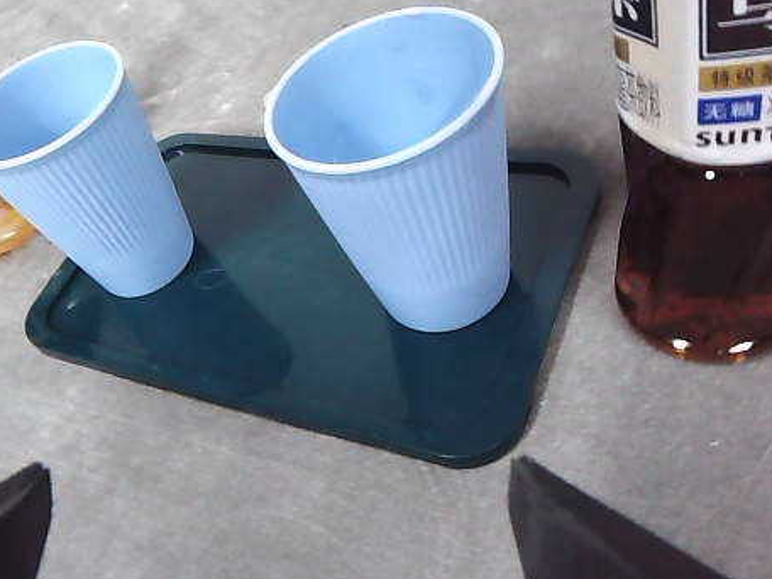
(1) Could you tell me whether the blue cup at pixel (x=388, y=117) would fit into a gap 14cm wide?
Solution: yes
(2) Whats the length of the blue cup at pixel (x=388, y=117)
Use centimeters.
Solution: roughly 11.9cm
